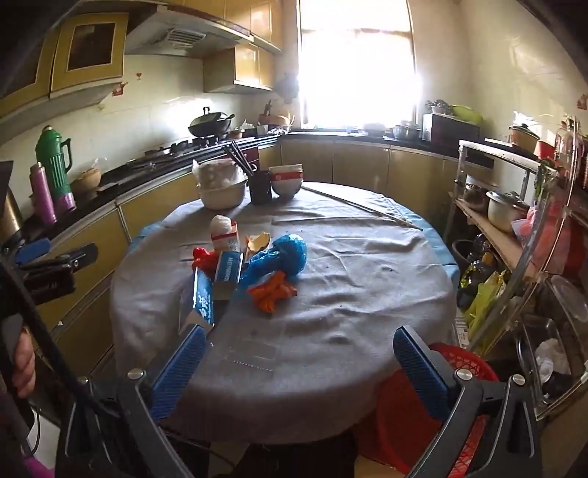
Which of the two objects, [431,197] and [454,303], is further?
[431,197]

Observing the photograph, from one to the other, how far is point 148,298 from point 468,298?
3.539ft

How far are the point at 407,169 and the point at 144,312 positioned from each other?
1.698 metres

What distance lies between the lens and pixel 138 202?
2.189ft

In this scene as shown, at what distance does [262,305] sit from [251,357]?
0.090 m

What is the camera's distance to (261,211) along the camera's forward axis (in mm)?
698

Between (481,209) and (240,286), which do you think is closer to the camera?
(240,286)

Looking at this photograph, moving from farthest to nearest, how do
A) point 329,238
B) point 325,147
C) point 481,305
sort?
1. point 325,147
2. point 481,305
3. point 329,238

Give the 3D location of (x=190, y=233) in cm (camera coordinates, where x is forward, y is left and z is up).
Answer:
(59.1, 30.3, 7.3)

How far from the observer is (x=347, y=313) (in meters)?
0.335

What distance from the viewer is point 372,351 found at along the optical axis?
272 mm

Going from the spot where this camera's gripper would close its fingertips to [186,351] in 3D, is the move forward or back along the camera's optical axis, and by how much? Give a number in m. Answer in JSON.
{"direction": "back", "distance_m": 0.044}

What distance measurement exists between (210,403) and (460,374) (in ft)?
0.857

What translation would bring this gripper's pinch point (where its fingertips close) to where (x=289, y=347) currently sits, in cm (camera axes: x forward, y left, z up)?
(16.0, 1.2, -8.3)

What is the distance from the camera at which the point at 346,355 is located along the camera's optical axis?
0.896 ft

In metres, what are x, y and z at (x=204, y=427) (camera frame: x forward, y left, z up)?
(0.210, 0.118, -0.212)

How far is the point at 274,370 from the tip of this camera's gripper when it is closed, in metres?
0.169

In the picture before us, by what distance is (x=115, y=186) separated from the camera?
1.808 feet

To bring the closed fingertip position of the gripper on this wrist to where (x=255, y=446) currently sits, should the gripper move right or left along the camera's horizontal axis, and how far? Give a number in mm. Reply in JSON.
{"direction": "left", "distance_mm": 55}

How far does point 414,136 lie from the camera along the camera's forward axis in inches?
61.53

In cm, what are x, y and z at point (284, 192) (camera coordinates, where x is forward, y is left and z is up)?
(73.0, 4.2, 22.3)

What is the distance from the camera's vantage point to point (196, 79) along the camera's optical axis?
1.232m

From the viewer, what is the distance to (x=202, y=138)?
124.8 cm

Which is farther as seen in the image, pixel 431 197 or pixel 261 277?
pixel 431 197

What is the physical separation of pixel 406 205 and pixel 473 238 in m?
0.644

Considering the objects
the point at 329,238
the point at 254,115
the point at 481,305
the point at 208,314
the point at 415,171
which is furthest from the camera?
the point at 254,115

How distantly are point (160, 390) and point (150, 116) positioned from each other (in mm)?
1635
